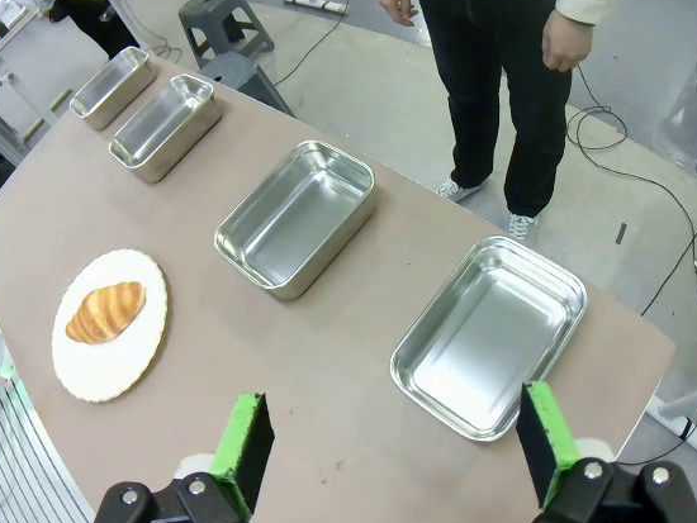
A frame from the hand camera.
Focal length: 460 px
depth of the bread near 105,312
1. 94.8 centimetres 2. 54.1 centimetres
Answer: 2
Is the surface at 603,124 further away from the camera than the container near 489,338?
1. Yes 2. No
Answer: 1
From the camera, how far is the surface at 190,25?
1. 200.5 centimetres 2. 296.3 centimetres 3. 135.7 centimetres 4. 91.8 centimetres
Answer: 1
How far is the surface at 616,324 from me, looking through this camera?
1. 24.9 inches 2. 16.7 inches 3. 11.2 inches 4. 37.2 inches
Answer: 2
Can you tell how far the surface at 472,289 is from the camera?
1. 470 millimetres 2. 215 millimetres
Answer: 1
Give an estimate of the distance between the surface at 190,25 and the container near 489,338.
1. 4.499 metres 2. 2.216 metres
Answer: 2
